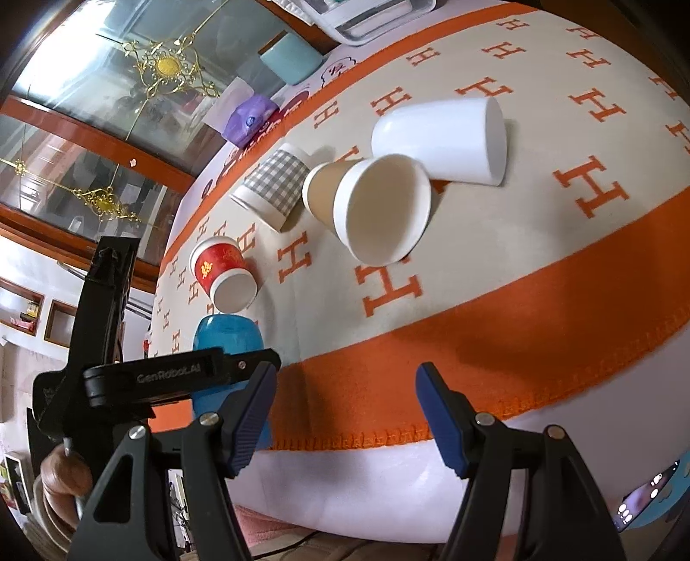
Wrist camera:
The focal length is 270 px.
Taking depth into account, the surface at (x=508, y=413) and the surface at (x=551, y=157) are 18 cm apart.
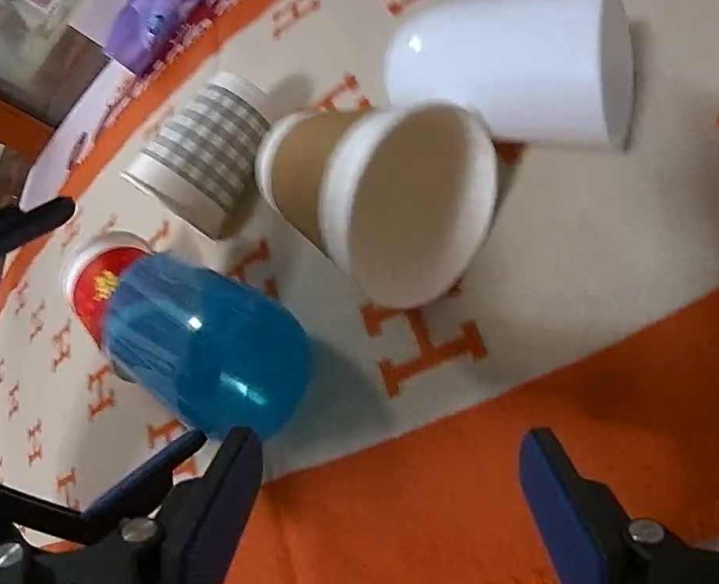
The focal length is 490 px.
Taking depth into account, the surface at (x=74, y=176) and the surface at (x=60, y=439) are 35 cm apart.
